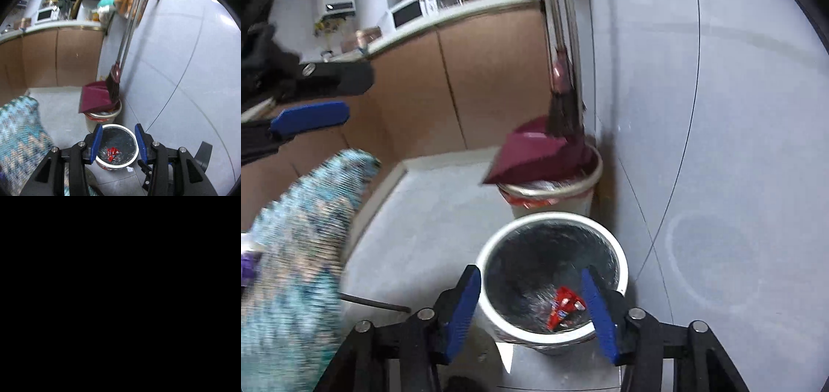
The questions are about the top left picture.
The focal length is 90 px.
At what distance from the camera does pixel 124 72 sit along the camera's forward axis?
0.699m

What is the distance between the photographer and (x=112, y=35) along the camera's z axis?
24.56 inches

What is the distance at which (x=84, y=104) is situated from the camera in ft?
1.749

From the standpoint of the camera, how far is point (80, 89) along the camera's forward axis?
1.042m

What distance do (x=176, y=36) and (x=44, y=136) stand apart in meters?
0.557

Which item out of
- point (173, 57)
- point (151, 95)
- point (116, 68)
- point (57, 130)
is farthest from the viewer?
point (57, 130)

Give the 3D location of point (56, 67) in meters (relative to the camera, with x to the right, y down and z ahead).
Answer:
(-0.656, -0.322, 0.770)

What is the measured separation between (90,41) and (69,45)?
20.5cm

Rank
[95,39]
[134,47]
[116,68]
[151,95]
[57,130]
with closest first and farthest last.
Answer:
[151,95], [116,68], [134,47], [57,130], [95,39]

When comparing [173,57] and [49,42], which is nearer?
[173,57]

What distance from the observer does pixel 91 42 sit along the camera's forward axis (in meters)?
0.751

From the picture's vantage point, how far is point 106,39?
2.248ft

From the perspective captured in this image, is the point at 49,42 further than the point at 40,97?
No

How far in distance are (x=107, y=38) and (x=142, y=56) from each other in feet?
1.236

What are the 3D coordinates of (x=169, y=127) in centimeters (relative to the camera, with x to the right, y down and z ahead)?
(19.7, 11.5, 32.9)

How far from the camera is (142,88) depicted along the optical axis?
50.2 centimetres

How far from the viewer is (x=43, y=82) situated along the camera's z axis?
79.8cm

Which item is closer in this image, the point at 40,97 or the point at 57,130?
the point at 57,130

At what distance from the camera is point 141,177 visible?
1.517ft

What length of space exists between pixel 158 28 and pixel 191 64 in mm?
253

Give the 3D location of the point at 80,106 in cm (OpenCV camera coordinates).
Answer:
(-24.6, 4.9, 53.5)

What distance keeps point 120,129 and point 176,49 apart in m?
0.485

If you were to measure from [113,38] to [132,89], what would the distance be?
439 mm
